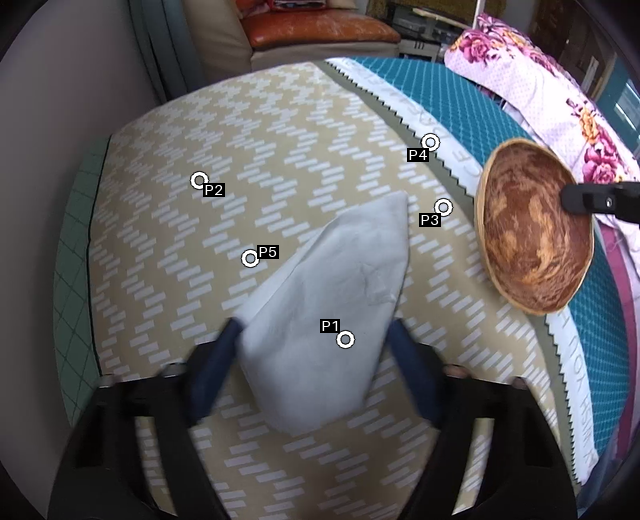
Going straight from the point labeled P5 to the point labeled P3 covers 13 centimeters.
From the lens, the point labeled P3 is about 15 centimeters away.
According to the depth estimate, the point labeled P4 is 18 centimeters from the camera.
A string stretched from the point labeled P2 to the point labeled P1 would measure 15 centimeters.
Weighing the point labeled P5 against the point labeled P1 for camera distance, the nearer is the point labeled P1.
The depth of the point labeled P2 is 16 centimeters.
